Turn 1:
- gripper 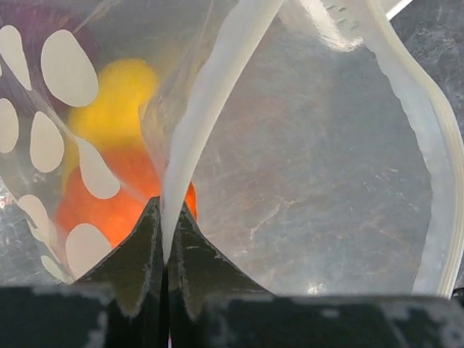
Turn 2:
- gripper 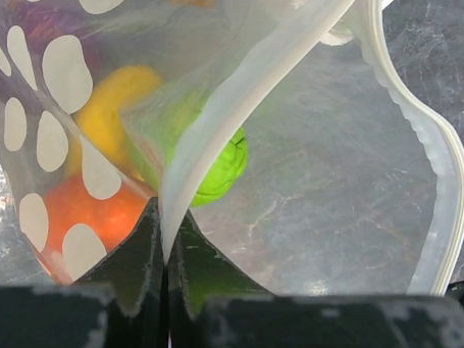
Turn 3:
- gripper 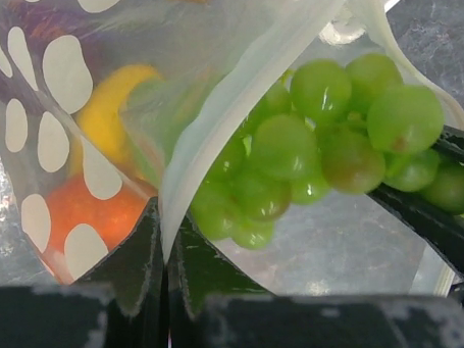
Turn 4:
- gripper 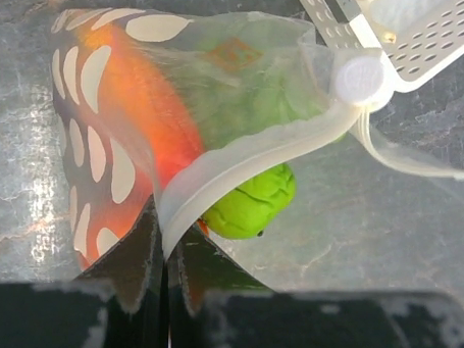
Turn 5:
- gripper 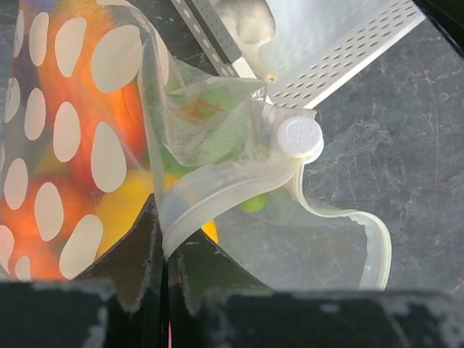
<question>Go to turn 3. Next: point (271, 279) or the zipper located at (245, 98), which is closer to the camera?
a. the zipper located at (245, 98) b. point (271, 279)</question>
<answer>a.</answer>
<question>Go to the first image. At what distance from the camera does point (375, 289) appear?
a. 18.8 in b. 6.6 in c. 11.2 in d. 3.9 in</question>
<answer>a.</answer>
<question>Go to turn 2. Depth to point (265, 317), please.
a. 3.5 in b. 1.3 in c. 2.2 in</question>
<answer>b.</answer>
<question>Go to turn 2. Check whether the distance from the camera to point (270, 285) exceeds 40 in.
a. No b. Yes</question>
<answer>a.</answer>
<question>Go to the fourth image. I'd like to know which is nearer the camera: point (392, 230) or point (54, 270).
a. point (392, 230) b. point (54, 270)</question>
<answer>b.</answer>
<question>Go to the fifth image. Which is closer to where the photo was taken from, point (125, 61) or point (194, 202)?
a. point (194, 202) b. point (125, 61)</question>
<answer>a.</answer>
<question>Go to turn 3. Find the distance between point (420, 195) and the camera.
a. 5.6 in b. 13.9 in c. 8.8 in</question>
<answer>a.</answer>
